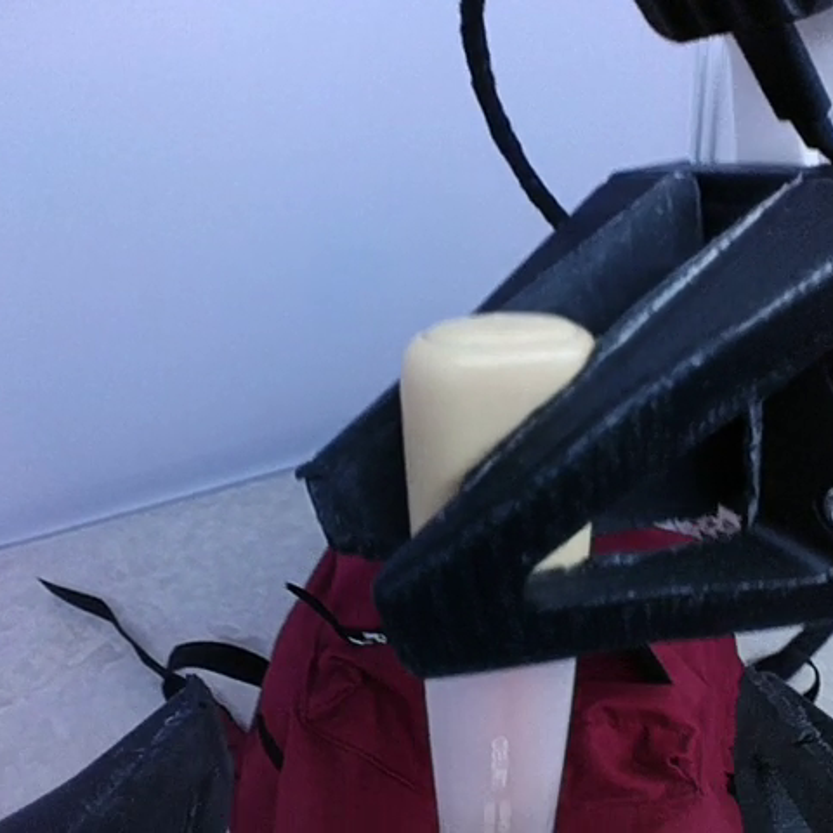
Looking through the wrist camera, the vertical separation between the gripper's forward line and the cream stick at (488,398) is 6 cm up.
Along the camera's viewing axis, the cream stick at (488,398) is 7 cm out.
